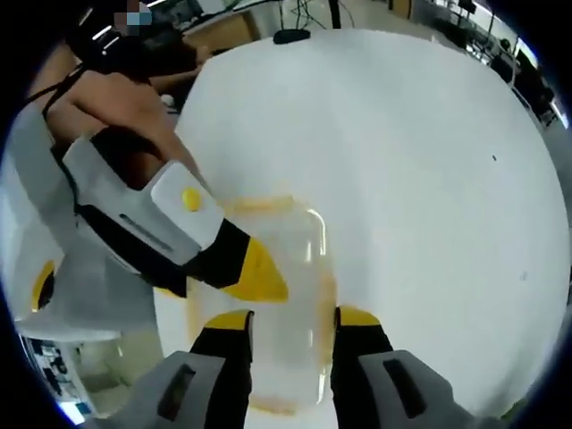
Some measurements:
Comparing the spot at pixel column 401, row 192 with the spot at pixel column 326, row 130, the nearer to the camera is the spot at pixel column 401, row 192.
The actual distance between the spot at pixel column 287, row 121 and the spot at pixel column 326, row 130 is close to 6.0 centimetres.
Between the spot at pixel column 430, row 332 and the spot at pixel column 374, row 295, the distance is 9.6 centimetres.
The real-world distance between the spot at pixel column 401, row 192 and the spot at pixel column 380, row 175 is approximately 3.3 centimetres.
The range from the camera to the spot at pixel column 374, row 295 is 17.3 centimetres.
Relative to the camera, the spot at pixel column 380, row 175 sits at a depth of 20.3 centimetres.
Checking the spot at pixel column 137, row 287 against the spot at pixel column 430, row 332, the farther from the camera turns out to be the spot at pixel column 137, row 287.
